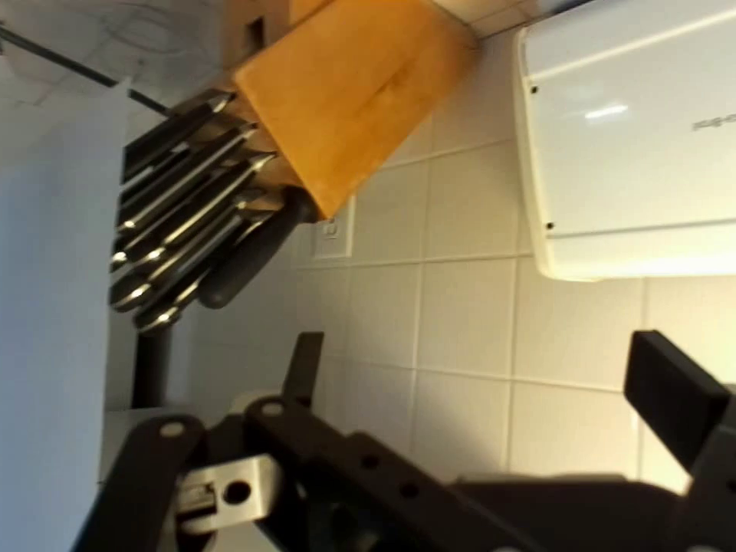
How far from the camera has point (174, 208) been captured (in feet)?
1.233

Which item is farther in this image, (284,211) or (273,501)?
(284,211)

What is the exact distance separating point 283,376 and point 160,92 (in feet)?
1.347

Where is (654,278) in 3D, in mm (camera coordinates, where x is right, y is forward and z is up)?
(218, 427, -2)

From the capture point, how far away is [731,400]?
0.116m

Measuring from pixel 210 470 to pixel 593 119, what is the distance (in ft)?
1.082

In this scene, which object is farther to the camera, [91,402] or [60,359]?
[60,359]

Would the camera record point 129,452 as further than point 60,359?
No

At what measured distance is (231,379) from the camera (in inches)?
34.88

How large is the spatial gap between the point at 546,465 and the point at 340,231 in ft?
1.242

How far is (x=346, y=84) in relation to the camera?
0.447m

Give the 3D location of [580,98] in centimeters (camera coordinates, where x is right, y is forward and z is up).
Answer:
(13.5, 35.6, 11.3)

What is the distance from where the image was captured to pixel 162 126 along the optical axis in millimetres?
365

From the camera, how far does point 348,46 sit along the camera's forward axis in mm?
449

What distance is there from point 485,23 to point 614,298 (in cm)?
29.9

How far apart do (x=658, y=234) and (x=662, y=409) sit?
24.0 centimetres

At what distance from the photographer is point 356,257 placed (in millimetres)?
698

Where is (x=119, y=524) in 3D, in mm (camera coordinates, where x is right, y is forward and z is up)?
(-37, 84, -37)

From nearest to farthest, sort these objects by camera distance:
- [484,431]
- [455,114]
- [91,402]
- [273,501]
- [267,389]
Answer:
[273,501] → [91,402] → [484,431] → [455,114] → [267,389]

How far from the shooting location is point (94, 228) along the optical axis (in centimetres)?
28.2

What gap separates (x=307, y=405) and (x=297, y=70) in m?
0.338

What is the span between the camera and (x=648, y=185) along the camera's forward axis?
344mm

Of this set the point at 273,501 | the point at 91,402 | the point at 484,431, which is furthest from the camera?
the point at 484,431
